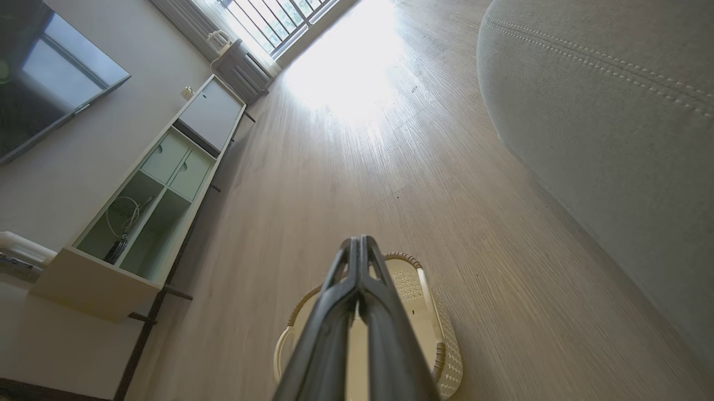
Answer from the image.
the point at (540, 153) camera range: 1.1 feet
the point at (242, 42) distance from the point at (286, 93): 3.2 feet
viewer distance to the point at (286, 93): 8.0 feet
